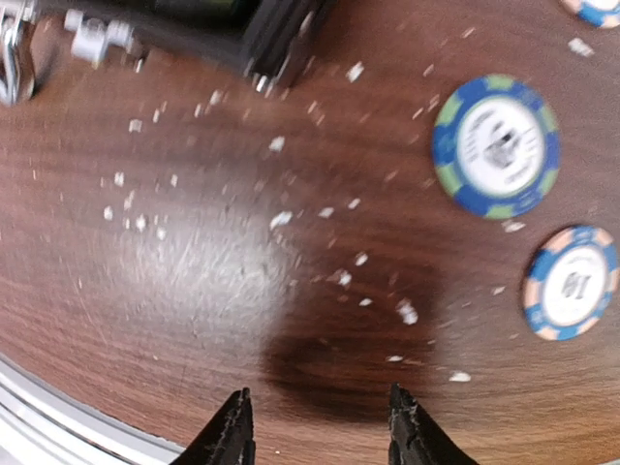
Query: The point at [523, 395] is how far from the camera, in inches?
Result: About 3.8 inches from the camera.
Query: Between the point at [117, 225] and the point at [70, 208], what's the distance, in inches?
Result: Around 1.0 inches, point to point.
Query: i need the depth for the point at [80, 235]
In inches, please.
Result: The depth is 4.0 inches.
